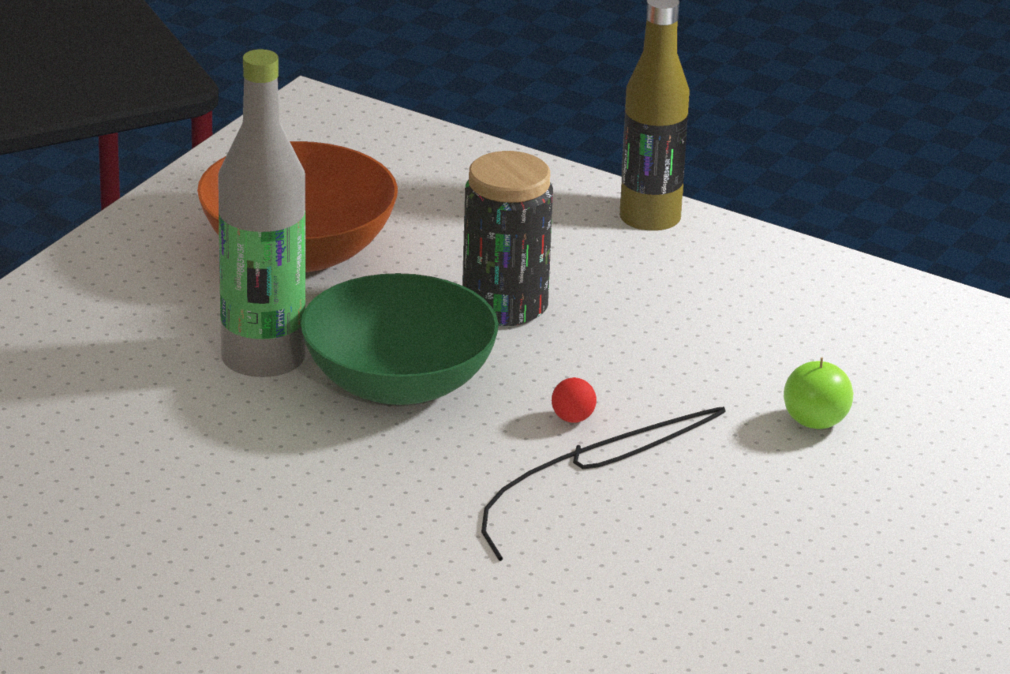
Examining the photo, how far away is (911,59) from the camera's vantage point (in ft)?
18.770

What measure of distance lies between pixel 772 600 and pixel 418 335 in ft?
1.578

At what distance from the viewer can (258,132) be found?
117.36 inches

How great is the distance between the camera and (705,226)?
10.960 ft

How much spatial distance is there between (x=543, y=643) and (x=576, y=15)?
3.164 m

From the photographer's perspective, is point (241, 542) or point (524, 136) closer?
point (241, 542)

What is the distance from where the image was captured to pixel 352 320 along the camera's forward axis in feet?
10.242

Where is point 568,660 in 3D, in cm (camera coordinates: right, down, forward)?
(5.1, 25.8, 274.3)

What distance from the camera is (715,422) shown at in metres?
3.045

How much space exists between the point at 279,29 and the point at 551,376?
2.732m

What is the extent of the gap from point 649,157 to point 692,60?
242.9 cm

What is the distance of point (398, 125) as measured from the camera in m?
3.497

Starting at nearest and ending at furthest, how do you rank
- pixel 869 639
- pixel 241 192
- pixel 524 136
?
pixel 869 639 → pixel 241 192 → pixel 524 136

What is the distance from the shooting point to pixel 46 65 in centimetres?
461.7

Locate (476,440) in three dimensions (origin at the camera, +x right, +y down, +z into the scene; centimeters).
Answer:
(-2.5, 9.1, 300.9)

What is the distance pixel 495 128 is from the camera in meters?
5.474

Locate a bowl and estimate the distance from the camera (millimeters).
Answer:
[399,336], 3130 millimeters

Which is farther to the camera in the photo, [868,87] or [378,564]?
[868,87]

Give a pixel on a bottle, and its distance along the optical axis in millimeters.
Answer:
(655, 127), 3271 millimeters
